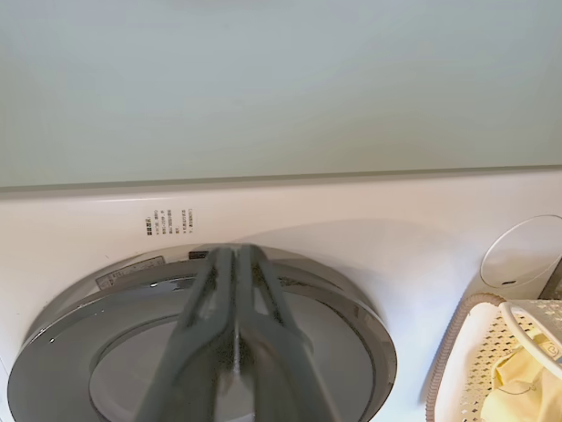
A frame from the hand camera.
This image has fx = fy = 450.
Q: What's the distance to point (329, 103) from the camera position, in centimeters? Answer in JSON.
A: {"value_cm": 37.7}
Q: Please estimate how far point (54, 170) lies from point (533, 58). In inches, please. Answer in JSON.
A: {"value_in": 16.5}
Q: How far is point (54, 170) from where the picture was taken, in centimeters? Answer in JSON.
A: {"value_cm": 35.5}
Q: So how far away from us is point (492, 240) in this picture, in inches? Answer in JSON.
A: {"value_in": 20.3}
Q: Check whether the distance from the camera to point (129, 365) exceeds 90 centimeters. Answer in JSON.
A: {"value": false}
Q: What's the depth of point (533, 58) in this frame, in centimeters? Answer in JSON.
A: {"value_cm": 39.6}
